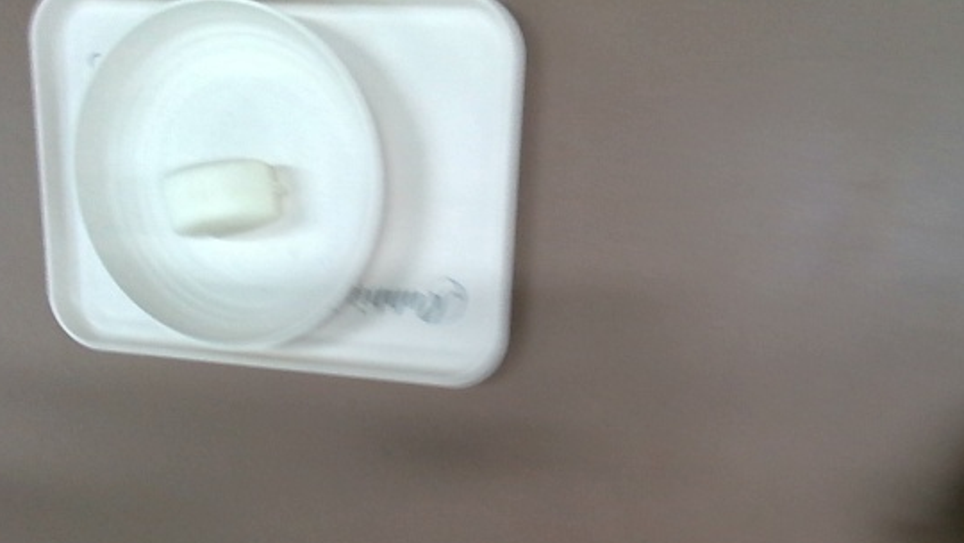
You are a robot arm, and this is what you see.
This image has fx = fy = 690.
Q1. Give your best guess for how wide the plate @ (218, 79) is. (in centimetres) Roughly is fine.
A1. 20 centimetres

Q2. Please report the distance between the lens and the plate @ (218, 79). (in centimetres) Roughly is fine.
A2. 41 centimetres

